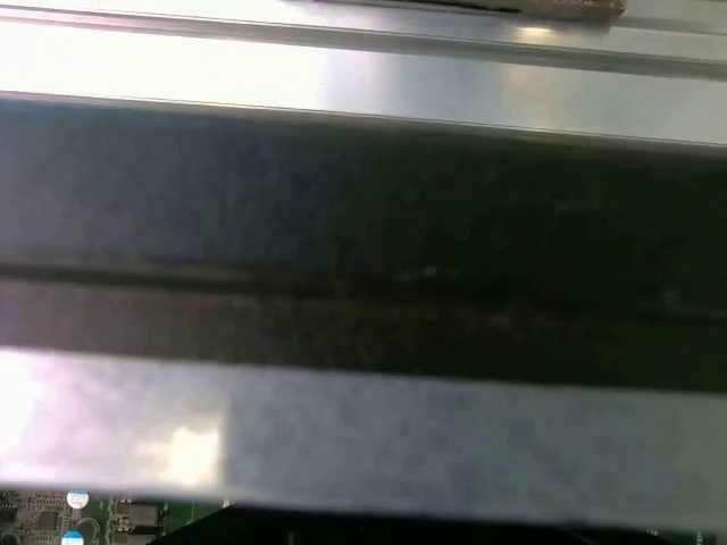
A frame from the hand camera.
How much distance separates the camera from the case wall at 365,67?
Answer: 204 millimetres
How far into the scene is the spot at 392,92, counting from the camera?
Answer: 204 millimetres
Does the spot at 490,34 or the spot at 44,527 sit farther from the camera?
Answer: the spot at 490,34
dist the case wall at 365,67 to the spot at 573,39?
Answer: 97 millimetres
